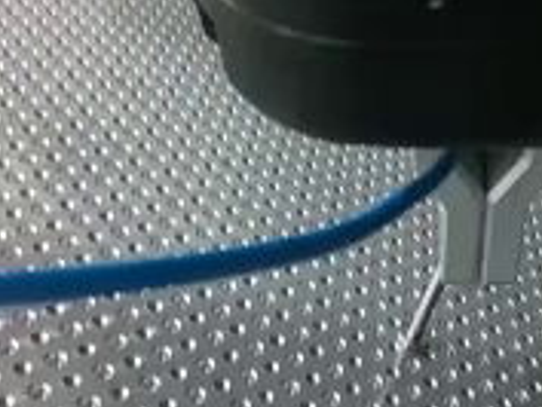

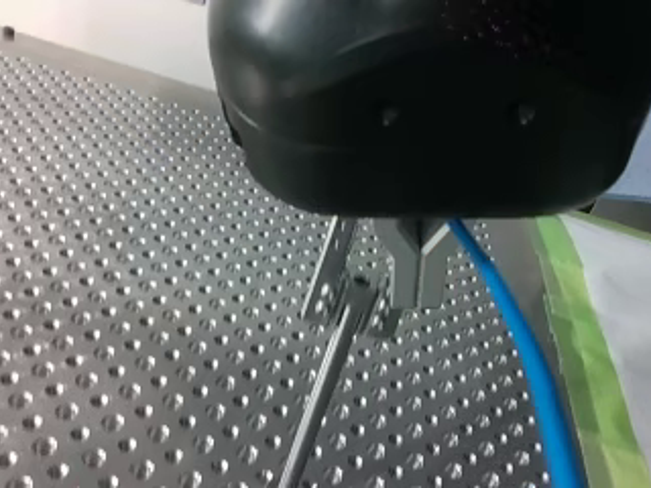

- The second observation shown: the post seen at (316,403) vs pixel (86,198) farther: pixel (86,198)
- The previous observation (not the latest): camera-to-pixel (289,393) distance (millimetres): 434
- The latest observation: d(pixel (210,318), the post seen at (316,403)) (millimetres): 139
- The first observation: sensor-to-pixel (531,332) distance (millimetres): 519
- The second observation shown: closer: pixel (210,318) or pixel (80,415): pixel (80,415)
